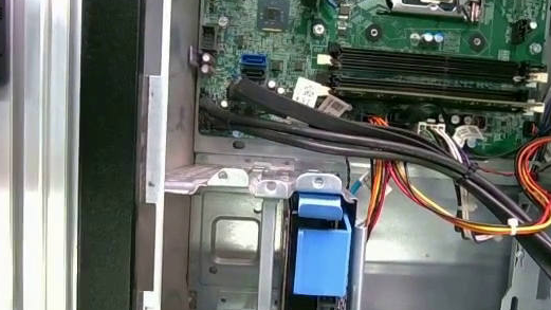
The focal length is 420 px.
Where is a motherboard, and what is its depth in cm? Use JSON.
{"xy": [408, 21], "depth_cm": 29.4}
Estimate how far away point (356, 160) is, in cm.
25.1
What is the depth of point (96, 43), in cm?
13.5
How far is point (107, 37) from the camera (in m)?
0.136
